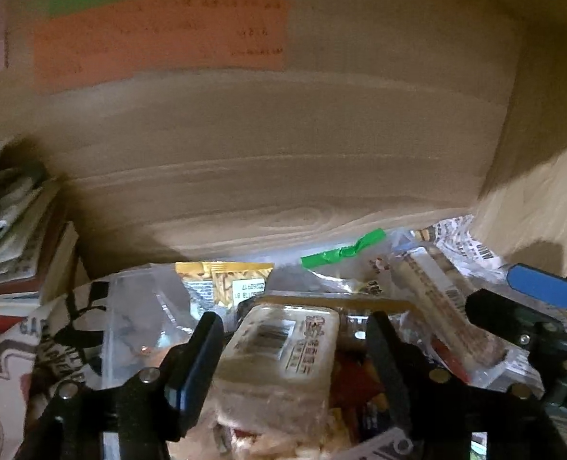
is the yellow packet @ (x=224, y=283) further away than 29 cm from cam No.
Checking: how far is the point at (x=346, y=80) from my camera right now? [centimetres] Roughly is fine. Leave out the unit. 23
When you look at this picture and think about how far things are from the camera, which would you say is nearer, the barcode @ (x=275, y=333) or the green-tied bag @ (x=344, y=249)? barcode
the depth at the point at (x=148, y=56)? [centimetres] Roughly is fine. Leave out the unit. 18
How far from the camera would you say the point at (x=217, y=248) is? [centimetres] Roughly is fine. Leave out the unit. 30
